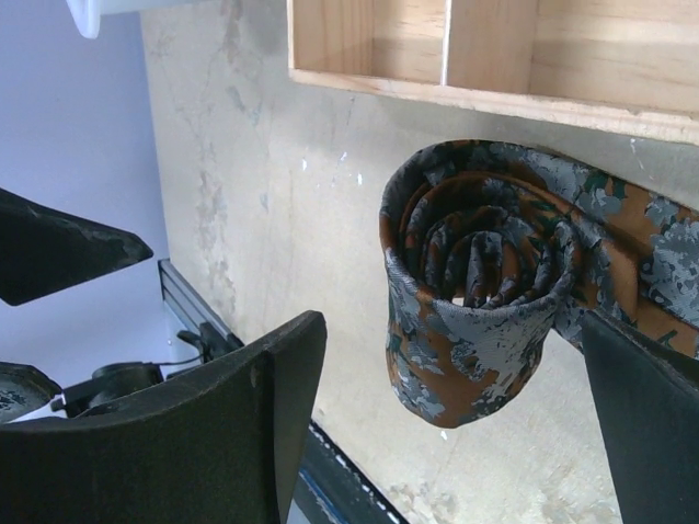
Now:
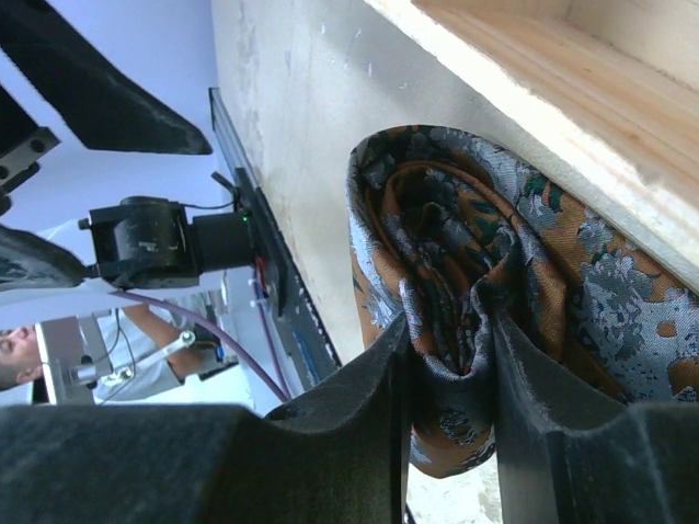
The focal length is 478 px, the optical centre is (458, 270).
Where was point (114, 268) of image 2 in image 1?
hidden
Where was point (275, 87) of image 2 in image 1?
[249, 230]
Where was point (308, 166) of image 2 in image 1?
[296, 285]
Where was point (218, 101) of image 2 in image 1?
[170, 270]
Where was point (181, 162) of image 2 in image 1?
[131, 338]
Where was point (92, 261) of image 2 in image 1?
hidden
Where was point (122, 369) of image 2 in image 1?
out of view
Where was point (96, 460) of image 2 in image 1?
on the gripper
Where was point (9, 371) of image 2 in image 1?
out of view
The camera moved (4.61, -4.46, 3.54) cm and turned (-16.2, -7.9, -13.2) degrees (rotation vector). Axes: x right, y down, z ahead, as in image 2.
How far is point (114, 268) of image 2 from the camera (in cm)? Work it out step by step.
Match in image 1: hidden, so can't triangulate
Depth ≈ 43.2 cm
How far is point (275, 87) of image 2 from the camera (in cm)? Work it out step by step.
Match in image 1: (249, 230)
Lens distortion: small
Without the rotation = (249, 230) rotated by (16.2, 7.9, 13.2) degrees = (341, 51)
Disparity in x = 341 - 275 = 66 px
Pixels from centre = 341 - 458 = -117 px
Depth = (focal length · move right - pixels from centre · move ahead) / disparity = (478 · 4.61 - (-117) · 3.54) / 66 = (2203.58 - (-414.18)) / 66 = 2617.76 / 66 = 39.7 cm
